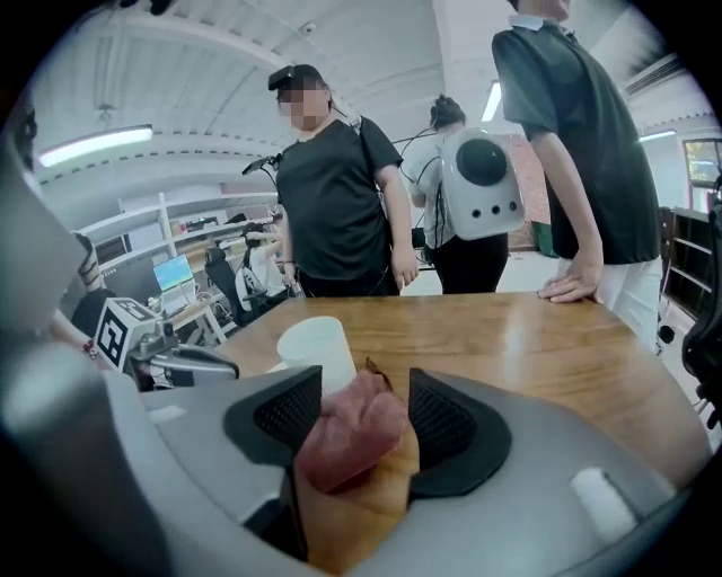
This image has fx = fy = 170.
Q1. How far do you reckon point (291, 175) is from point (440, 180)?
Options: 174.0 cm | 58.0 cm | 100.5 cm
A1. 58.0 cm

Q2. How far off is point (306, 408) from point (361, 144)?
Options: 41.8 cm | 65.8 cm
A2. 65.8 cm

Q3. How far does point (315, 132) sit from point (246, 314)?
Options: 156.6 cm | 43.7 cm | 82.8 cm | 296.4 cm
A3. 156.6 cm

